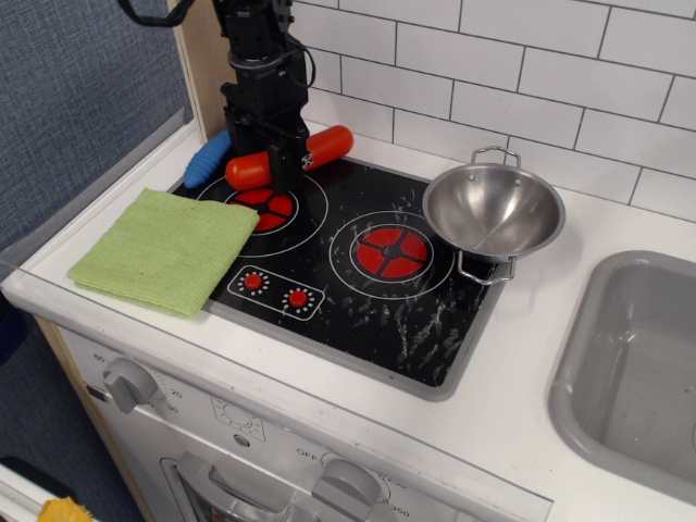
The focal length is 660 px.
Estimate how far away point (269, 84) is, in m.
0.48
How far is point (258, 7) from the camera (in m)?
0.45
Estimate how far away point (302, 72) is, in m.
0.50
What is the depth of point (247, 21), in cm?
44.9
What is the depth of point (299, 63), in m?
0.49
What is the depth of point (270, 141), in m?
0.52
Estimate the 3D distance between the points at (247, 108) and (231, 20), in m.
0.07
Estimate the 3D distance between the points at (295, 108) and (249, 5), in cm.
8.2
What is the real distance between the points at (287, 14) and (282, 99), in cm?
6.0
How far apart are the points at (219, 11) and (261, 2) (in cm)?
3.0
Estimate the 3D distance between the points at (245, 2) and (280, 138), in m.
0.10
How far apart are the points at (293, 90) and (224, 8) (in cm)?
7.6
